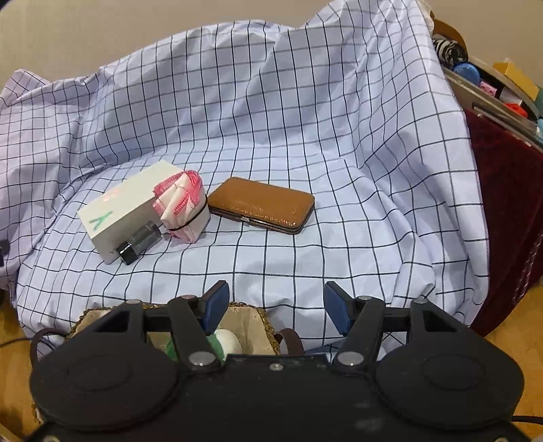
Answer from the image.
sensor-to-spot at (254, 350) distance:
23 cm
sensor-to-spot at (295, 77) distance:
44 cm
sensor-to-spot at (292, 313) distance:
26 cm
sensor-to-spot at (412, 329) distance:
7 cm
